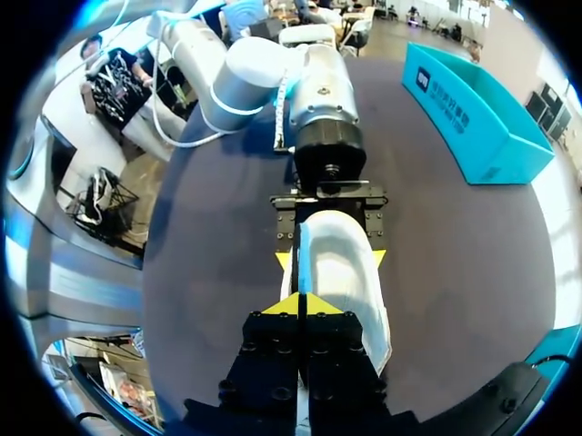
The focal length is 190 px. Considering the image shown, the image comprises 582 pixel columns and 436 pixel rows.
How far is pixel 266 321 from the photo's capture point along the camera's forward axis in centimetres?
8.1

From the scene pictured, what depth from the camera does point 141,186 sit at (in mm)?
1540

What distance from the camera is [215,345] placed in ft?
0.711

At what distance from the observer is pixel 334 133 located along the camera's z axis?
146mm

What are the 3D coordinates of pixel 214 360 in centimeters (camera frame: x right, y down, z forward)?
(-13.3, 20.3, 20.7)

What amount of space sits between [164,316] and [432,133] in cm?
62.9

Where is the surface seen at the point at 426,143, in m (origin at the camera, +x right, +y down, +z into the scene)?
(0.239, -0.158, 0.295)

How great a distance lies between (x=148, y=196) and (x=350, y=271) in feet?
6.809

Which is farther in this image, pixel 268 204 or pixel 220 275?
pixel 268 204

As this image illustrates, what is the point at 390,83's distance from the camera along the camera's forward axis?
1.278 ft

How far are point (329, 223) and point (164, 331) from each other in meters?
0.338

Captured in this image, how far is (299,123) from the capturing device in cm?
22.0

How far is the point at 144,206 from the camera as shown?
4.617 feet

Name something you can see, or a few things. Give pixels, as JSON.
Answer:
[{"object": "blue insole", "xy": [304, 264]}]

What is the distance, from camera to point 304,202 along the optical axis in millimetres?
217

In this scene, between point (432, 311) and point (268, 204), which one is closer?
point (432, 311)

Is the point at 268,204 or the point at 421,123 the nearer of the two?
the point at 268,204

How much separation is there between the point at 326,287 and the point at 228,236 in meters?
0.179
